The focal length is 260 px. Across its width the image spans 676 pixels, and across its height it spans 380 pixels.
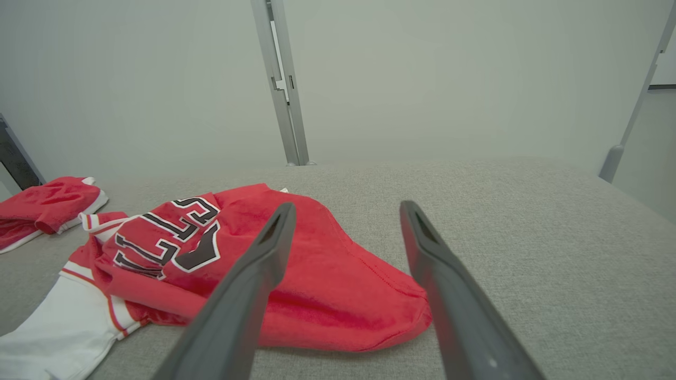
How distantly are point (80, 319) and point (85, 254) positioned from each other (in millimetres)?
82

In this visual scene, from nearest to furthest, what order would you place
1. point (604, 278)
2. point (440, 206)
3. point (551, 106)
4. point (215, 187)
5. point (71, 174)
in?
point (604, 278)
point (440, 206)
point (215, 187)
point (551, 106)
point (71, 174)

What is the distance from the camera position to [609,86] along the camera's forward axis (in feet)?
2.160

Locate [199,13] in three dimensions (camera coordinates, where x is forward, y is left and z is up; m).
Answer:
(0.660, 0.359, 0.459)

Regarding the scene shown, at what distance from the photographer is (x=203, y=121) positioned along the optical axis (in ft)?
2.621

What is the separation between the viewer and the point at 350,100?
734 millimetres

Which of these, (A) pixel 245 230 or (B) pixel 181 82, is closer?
(A) pixel 245 230

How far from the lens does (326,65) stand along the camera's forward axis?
2.280 ft

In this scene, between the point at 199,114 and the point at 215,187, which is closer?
the point at 215,187

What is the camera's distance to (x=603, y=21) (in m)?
0.591

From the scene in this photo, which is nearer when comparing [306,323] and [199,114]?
[306,323]

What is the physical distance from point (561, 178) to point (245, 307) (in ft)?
1.552

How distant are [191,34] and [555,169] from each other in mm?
878

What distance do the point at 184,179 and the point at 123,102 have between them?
0.537 m

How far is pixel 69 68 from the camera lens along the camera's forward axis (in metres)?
0.743

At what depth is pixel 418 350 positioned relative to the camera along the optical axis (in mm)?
189

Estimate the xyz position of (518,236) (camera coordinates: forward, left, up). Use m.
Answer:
(0.275, -0.193, -0.049)

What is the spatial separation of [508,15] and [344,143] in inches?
20.42

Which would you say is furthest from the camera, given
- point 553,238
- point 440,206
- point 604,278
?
point 440,206

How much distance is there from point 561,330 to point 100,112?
1169mm

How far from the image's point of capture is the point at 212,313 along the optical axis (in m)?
0.061

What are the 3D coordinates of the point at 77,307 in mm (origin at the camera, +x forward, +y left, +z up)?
(245, 257, -116)

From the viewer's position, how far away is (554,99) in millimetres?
686
